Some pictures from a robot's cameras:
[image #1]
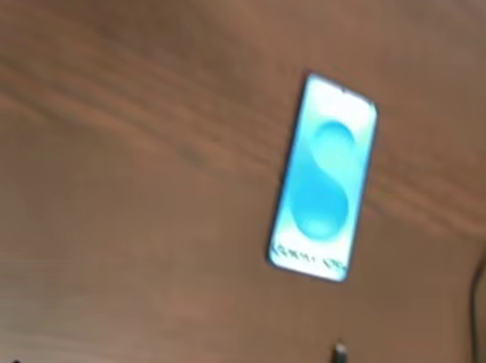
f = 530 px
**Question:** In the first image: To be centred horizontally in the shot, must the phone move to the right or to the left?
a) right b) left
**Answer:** b

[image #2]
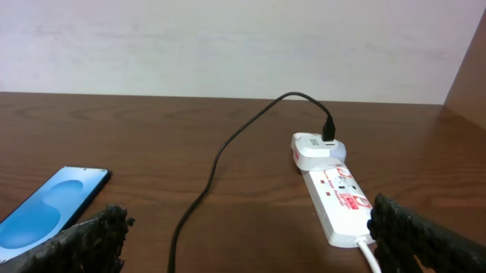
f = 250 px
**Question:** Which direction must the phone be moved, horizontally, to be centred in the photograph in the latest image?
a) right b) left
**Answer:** a

